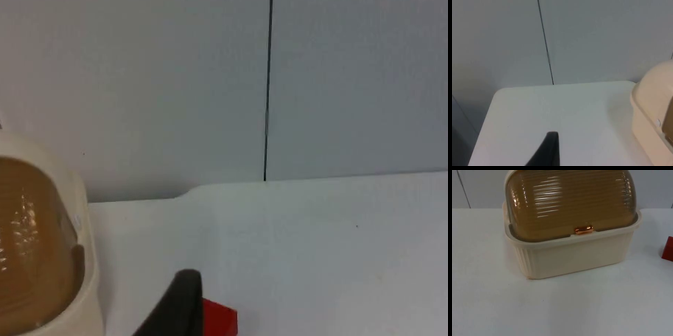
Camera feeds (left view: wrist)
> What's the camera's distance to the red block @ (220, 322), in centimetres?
50.9 centimetres
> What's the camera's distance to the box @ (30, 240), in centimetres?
43.2 centimetres
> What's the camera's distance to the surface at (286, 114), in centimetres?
67.3 centimetres
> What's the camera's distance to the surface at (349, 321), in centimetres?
55.8 centimetres
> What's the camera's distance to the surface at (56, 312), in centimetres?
43.2 centimetres
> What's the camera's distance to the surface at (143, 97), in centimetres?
64.3 centimetres
